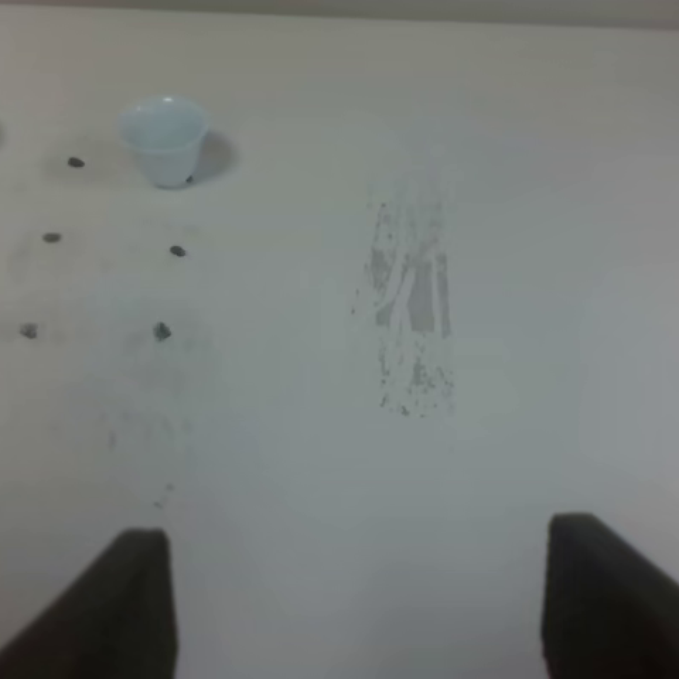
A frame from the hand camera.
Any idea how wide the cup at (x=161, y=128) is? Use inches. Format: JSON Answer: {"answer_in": 2.0}
